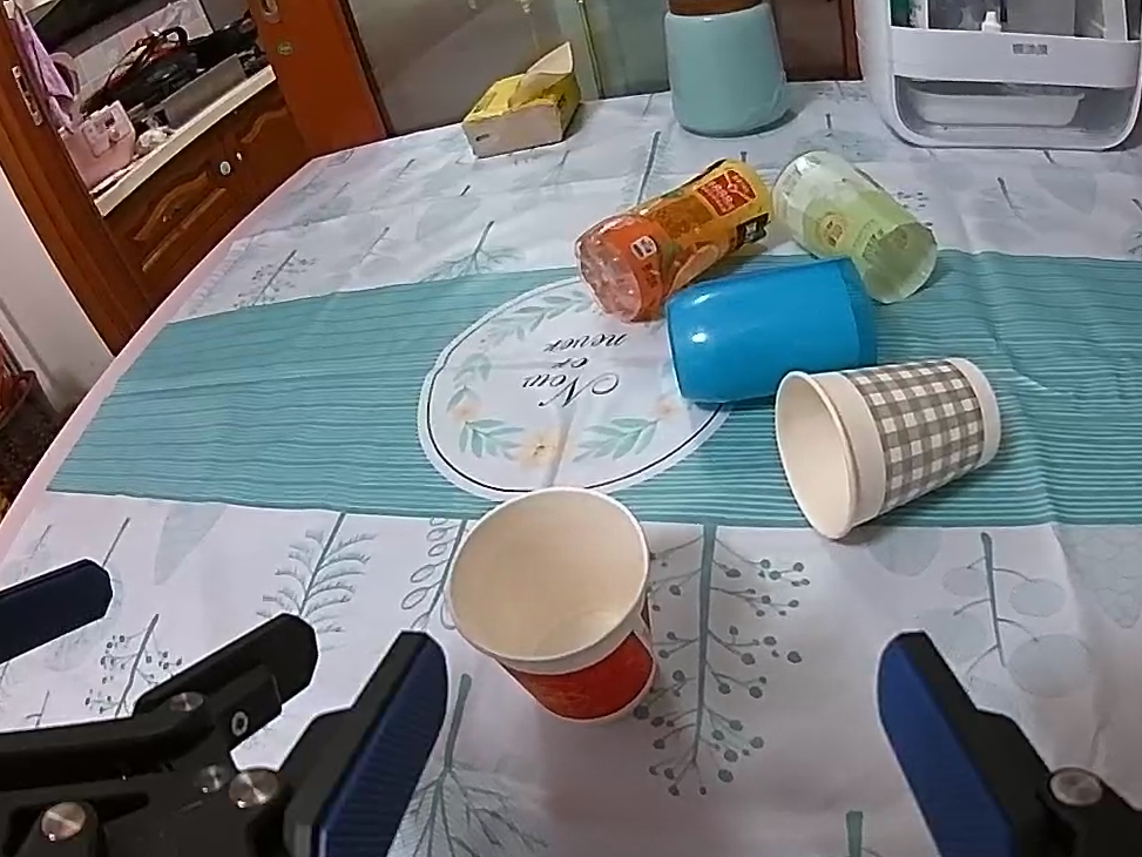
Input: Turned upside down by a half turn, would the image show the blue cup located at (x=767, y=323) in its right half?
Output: no
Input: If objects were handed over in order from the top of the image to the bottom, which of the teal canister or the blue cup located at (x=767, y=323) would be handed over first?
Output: the teal canister
